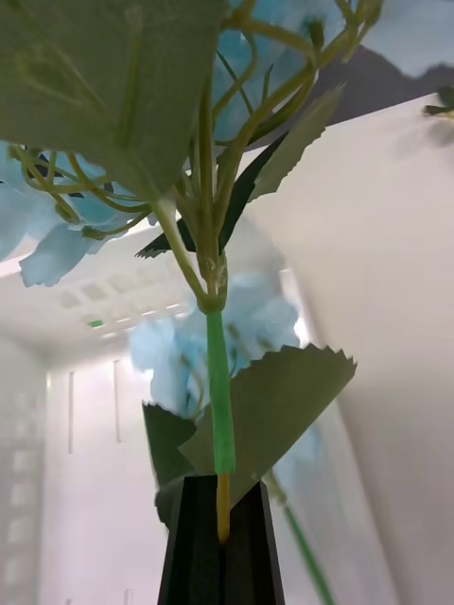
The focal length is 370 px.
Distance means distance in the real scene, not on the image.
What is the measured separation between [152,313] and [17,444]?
6.15 inches

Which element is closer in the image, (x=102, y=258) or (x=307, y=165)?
(x=102, y=258)

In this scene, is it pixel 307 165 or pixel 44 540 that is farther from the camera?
pixel 307 165

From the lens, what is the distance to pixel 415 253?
13.10 inches

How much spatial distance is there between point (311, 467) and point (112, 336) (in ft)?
0.69

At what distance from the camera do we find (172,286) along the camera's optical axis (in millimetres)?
315

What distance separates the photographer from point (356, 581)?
0.785 ft

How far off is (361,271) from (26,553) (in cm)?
36.0

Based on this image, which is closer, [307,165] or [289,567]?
[289,567]

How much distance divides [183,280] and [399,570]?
0.845 ft

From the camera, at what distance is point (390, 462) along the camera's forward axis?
271 millimetres

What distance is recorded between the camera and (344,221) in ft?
1.20

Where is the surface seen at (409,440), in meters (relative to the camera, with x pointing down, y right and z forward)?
(0.103, 0.137, 0.274)

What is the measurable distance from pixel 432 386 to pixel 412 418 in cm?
3.0

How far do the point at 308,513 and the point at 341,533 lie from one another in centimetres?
2.4

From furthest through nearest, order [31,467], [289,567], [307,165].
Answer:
[307,165], [31,467], [289,567]

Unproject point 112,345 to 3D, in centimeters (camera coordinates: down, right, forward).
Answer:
(4.1, -10.8, 35.7)

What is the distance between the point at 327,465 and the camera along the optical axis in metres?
0.27

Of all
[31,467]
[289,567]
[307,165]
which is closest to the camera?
[289,567]

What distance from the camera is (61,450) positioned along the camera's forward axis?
1.076ft

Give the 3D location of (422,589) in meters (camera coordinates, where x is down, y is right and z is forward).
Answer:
(0.186, 0.128, 0.238)

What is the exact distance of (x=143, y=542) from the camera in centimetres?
28.3

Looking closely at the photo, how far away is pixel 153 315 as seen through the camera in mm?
342
